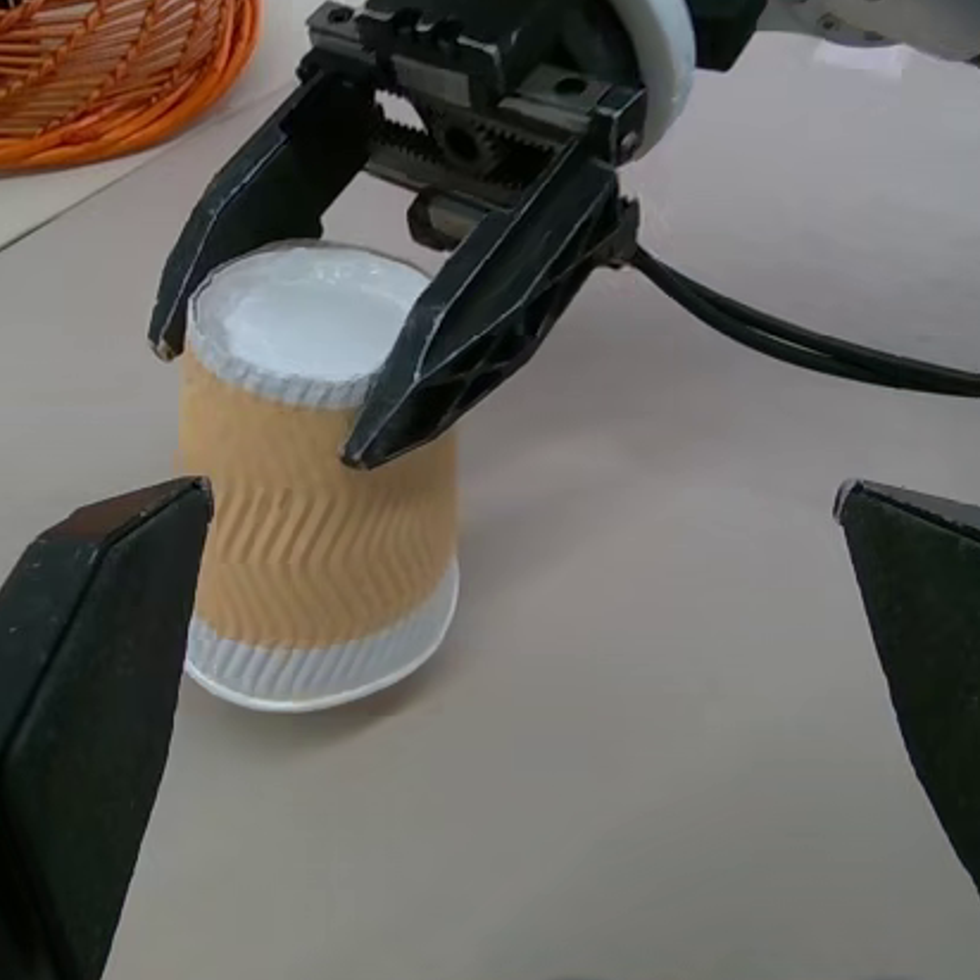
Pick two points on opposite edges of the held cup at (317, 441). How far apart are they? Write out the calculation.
Physical span ≈ 10.6 cm
Edge pixels: (311, 241), (327, 707)
Span in pixels = √((327 - 311)² + (707 - 241)²) = 466 px
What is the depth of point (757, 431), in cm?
31.5
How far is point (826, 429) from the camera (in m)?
0.318
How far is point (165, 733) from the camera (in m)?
0.087
